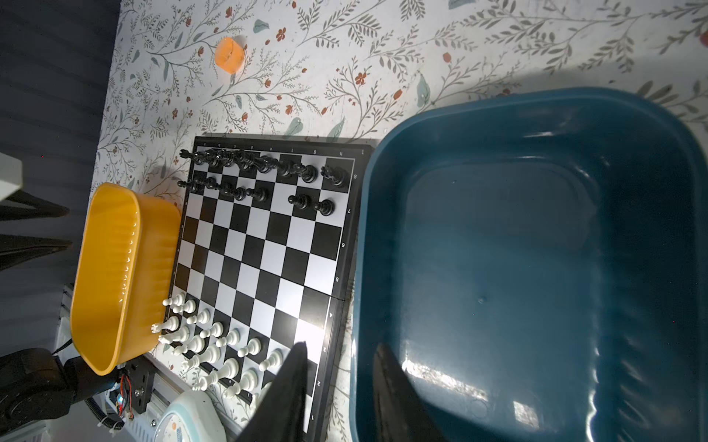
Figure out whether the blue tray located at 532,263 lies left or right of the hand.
right
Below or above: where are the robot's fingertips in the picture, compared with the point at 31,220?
below
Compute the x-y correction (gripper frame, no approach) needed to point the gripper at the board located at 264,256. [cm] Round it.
left 9, down 8
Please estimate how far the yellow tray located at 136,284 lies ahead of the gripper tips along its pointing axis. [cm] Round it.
20
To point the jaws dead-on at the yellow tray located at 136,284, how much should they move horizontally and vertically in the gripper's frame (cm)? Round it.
left 27, down 14
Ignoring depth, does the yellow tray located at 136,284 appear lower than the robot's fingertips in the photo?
no
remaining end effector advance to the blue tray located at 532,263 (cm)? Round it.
8
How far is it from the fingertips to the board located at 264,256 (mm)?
210
